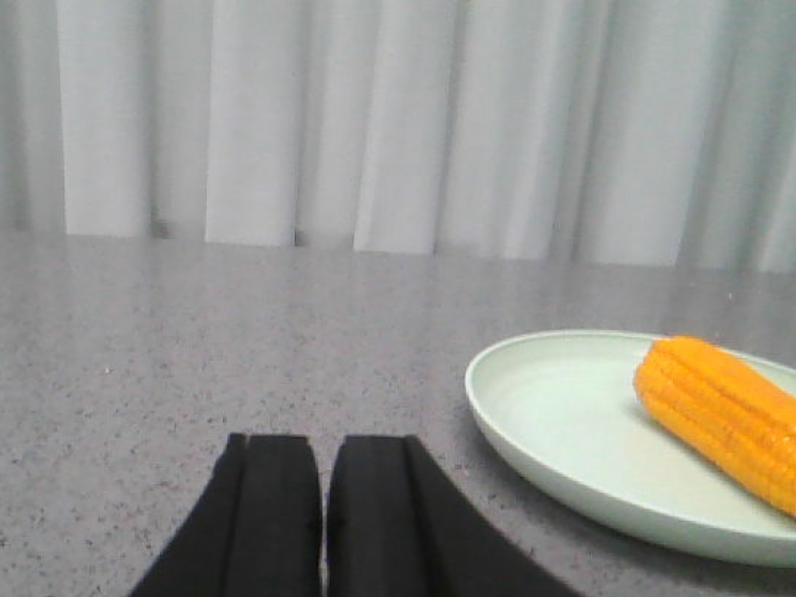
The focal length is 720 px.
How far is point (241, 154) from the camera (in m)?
0.690
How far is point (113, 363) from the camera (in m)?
0.420
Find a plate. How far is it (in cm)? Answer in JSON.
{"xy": [556, 407], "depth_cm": 37.6}
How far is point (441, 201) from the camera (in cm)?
71.7
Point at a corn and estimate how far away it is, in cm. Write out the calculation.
Position in the image: (729, 411)
Edge pixels: (705, 457), (760, 374)
Apparent size = √((760 - 705)² + (457 - 374)²) = 100 px
True size ≈ 4.4 cm
Depth = focal length · true size / apparent size = 720 · 4.4 / 100 = 31.7 cm
